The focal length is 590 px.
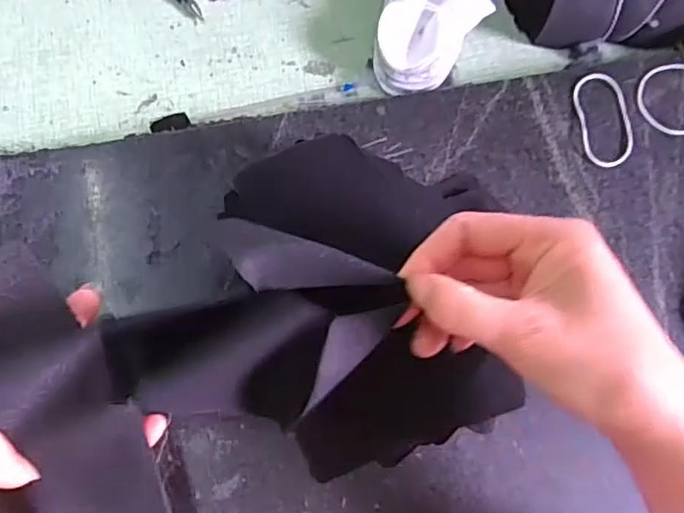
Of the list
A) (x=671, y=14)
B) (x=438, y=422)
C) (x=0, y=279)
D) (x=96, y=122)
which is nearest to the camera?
(x=0, y=279)

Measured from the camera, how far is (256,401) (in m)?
0.276

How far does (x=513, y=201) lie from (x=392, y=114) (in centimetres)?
9.8

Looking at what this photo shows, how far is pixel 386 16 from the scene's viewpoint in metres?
0.433

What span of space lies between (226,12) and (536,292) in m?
0.318

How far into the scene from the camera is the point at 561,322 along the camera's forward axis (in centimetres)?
25.2

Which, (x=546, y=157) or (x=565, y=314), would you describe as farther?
(x=546, y=157)

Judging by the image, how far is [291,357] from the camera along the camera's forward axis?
0.264 metres

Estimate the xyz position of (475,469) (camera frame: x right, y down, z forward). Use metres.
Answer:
(0.071, 0.121, 0.358)

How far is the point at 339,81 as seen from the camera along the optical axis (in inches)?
17.54

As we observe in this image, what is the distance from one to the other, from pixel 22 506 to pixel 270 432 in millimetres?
142

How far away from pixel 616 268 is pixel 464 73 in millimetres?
252

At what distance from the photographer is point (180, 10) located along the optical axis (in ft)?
1.420

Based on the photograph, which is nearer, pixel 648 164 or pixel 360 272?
pixel 360 272

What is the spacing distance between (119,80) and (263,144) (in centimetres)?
12.2

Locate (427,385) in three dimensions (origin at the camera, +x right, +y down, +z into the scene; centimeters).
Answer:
(4.3, 7.0, 33.7)

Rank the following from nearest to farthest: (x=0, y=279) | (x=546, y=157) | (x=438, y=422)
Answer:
(x=0, y=279), (x=438, y=422), (x=546, y=157)

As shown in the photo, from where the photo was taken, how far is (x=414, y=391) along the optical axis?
13.30 inches

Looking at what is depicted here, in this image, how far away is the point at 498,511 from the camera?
1.160 ft

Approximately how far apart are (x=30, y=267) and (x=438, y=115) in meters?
0.287

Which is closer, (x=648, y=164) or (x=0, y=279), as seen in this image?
(x=0, y=279)

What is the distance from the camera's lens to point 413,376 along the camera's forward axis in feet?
1.108

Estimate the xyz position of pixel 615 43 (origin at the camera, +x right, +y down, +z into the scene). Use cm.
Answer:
(20.0, -16.2, 49.8)
